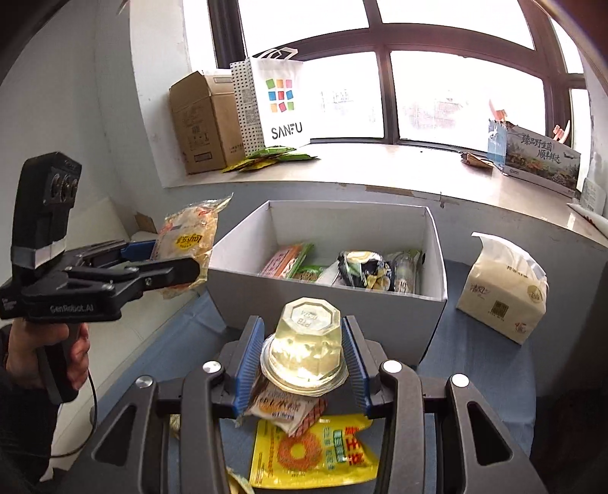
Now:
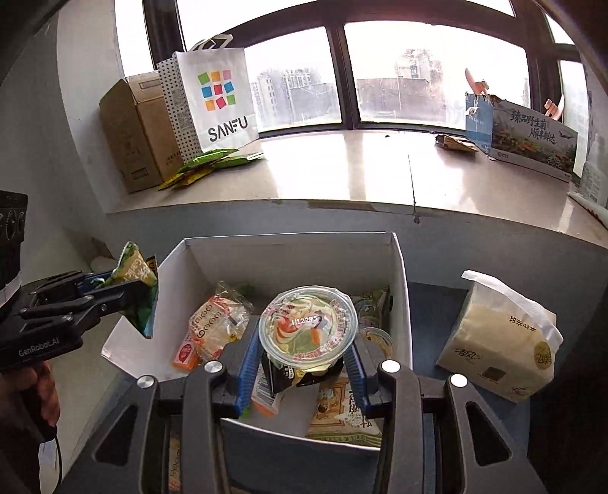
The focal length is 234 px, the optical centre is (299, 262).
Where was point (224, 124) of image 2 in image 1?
[284, 126]
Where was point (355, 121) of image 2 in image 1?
[395, 137]
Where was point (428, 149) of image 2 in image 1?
[455, 163]
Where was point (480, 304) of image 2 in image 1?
[486, 258]
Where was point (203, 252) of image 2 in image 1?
[281, 213]
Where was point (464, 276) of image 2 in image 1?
[473, 234]
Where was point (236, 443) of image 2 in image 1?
hidden
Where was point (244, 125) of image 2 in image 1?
[299, 130]
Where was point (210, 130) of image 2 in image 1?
[272, 129]
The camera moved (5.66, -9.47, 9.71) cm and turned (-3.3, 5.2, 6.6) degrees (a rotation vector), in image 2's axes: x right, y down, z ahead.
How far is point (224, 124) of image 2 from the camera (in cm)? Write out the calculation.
Match in image 1: (284, 126)
Lens distortion: too large to triangulate
Depth: about 65.0 cm
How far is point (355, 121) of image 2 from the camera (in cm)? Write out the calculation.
Match in image 1: (395, 137)
Lens distortion: too large to triangulate
Depth: about 67.3 cm
